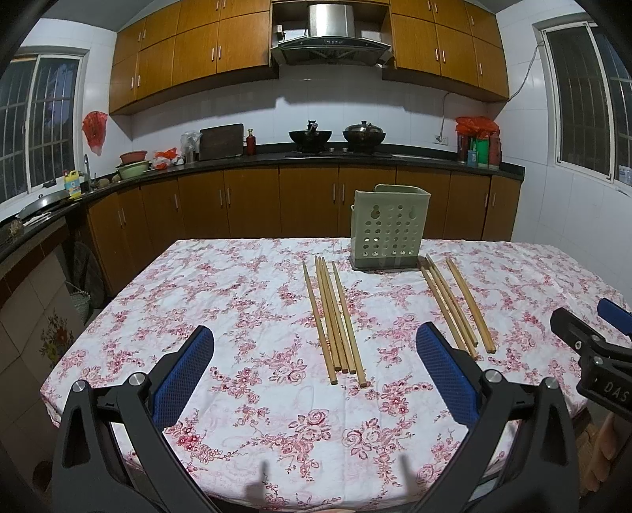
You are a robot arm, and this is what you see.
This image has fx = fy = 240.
Who is nearer to the camera, the flowered tablecloth at (245,316) or the surface at (186,100)?
Should be the flowered tablecloth at (245,316).
Distance of the holder at (389,229) relative to the surface at (288,201)? Round it.
About 1.2m apart.
Compared with the holder at (389,229), is the surface at (371,407) closer to the camera? Return a boolean.
True
I need to know if the surface at (287,233) is closer than 0.83m to the camera. Return a boolean.
False
I'd like the distance from the camera to the surface at (358,73). Round it.
Its depth is about 1.6m.
depth of the surface at (436,254)
Round it.
About 0.5m.
Estimate the real-world distance between the flowered tablecloth at (245,316) and the surface at (186,100). Round it.
approx 2.4m
Estimate the camera's range to the surface at (366,75). Round it.
The depth is 1.6m.
